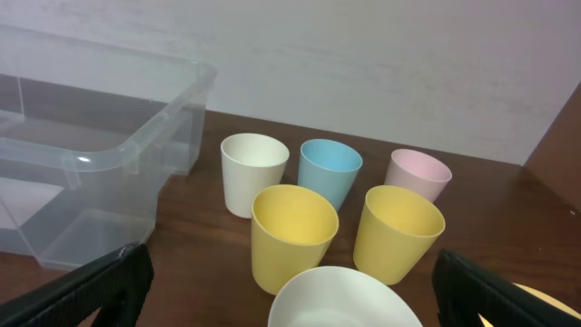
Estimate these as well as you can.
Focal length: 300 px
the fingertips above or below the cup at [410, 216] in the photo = below
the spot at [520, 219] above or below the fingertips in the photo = above
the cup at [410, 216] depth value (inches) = 12.4
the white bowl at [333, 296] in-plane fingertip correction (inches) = 1.5 right, then 5.5 down
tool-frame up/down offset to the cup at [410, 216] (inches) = 4.4 down
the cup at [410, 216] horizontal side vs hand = right
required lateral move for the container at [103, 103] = left
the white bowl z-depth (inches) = 9.9
